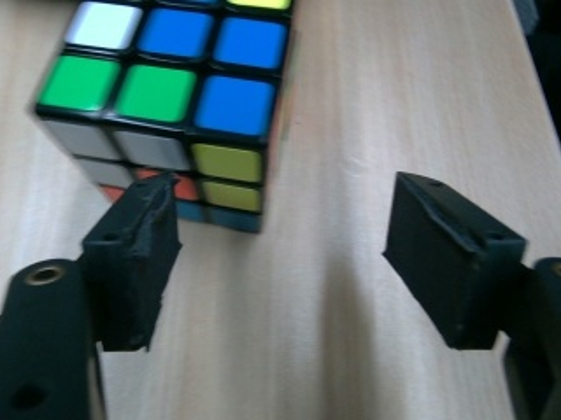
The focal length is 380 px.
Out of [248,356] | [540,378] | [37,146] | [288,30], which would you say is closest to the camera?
[540,378]

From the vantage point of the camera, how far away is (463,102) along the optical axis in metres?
0.158

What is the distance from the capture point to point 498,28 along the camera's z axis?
0.175m

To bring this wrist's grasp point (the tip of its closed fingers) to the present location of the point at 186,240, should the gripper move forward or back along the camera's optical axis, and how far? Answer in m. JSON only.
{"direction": "forward", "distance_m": 0.019}

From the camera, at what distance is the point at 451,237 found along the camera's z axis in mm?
76

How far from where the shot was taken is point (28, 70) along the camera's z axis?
6.17 inches

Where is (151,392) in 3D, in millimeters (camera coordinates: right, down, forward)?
(-39, 55, 112)

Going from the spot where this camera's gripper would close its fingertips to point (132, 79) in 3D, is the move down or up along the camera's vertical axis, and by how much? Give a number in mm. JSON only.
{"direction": "up", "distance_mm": 32}

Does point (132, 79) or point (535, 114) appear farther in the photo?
point (535, 114)

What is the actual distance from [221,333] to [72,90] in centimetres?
8.1

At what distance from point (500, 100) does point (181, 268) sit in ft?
0.467

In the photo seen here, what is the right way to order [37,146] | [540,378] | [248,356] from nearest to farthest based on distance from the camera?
1. [540,378]
2. [248,356]
3. [37,146]

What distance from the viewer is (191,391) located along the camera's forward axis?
113mm

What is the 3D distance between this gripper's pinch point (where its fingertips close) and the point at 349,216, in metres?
0.033

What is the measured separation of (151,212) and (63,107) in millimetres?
34

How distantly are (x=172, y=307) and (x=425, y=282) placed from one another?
0.254ft

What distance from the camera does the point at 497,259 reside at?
70mm

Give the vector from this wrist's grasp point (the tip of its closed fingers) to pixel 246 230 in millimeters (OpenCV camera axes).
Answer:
(-15, 5, 19)

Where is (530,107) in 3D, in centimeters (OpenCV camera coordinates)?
(10.0, -4.1, 15.8)

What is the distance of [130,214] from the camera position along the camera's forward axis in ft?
0.237

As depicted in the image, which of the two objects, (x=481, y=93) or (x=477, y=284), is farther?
(x=481, y=93)

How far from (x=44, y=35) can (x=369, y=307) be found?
0.587ft

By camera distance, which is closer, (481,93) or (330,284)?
(330,284)

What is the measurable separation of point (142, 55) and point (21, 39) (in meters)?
0.126

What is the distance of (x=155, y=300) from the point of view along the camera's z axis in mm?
77

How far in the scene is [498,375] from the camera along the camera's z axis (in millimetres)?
118

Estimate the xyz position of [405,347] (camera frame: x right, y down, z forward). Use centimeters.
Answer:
(3.9, 4.3, 12.0)
